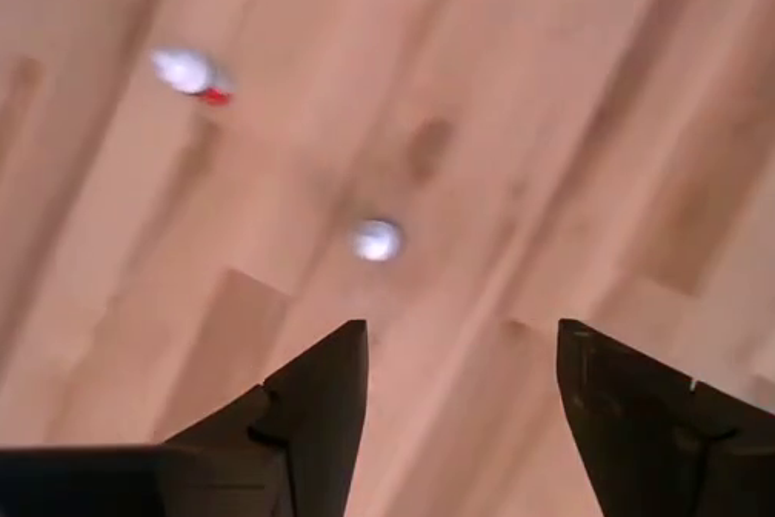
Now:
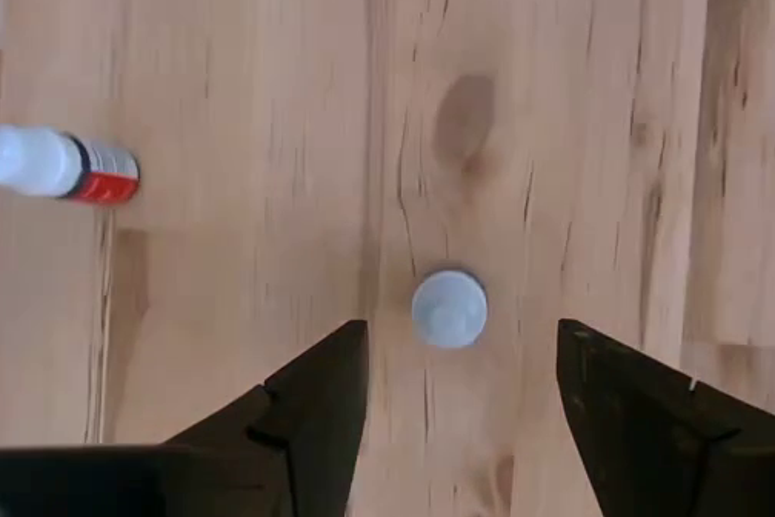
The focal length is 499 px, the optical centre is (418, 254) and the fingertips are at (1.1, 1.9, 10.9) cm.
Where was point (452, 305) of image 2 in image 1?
[378, 237]
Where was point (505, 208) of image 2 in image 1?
[429, 201]
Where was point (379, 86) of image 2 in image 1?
[387, 102]
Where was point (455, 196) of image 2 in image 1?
[404, 184]
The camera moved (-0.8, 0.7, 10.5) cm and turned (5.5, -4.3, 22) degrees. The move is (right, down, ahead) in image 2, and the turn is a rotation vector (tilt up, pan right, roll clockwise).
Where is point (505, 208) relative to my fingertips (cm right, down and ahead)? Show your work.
Match in image 1: (429, 201)
Lens distortion: small
Corrected for the turn = (429, 201) rotated by (-5.5, 4.3, -22) degrees = (454, 241)
Disparity in x = 454 - 505 = -51 px
Pixels from centre = 454 - 418 = 36 px
Depth = (focal length * move right - pixels from centre * move ahead) / disparity = (499 * (-0.8) - 36 * 10.5) / (-51) = (-399.2 - 378) / (-51) = -777.2 / (-51) = 15.2 cm
Right of the camera = (x - centre x) * depth / focal length = (505 - 418) * 15.2 / 499 = 2.7 cm
Down from the camera = (y - centre y) * depth / focal length = (208 - 254) * 15.2 / 499 = -1.4 cm
Offset = (right, down, depth) - fingertips = (2.7, -1.4, 15.2) - (1.1, 1.9, 10.9) = (1.6, -3.3, 4.3) cm
Between the fingers? no
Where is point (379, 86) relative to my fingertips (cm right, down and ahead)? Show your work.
Match in image 1: (387, 102)
Lens distortion: small
Corrected for the turn = (387, 102) rotated by (-5.5, 4.3, -22) degrees = (380, 167)
Disparity in y = 167 - 86 = 81 px
Pixels from centre = 167 - 254 = -87 px
Depth = (focal length * move down - pixels from centre * move ahead) / disparity = (499 * 0.7 - (-87) * 10.5) / 81 = (349.3 - (-913.5)) / 81 = 1262.8 / 81 = 15.6 cm
Right of the camera = (x - centre x) * depth / focal length = (379 - 418) * 15.6 / 499 = -1.2 cm
Down from the camera = (y - centre y) * depth / focal length = (86 - 254) * 15.6 / 499 = -5.3 cm
Offset = (right, down, depth) - fingertips = (-1.2, -5.3, 15.6) - (1.1, 1.9, 10.9) = (-2.3, -7.2, 4.7) cm
Between the fingers? no
